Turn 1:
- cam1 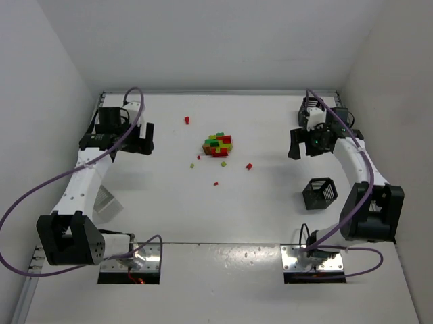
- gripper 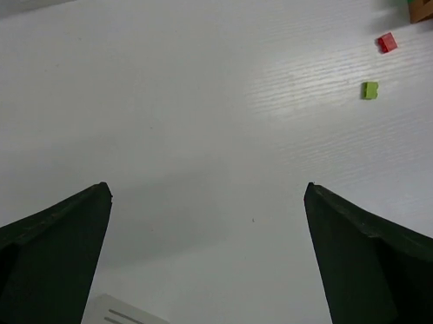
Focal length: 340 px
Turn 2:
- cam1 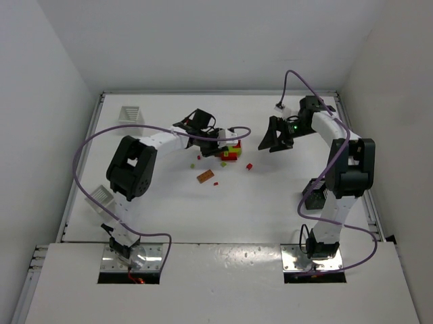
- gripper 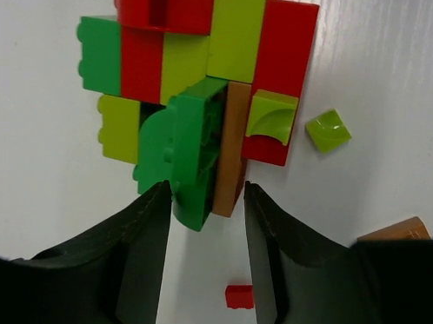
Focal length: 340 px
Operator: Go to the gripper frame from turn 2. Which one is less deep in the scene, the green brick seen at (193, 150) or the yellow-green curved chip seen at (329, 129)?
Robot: The green brick.
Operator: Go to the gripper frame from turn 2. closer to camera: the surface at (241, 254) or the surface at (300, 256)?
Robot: The surface at (300, 256).
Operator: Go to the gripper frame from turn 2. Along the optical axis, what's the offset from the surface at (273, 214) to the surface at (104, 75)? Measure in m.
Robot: 0.043 metres.
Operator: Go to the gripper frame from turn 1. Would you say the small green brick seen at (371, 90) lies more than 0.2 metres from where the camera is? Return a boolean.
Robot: True
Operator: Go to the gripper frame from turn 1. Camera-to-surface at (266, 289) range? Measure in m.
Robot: 0.347 metres.
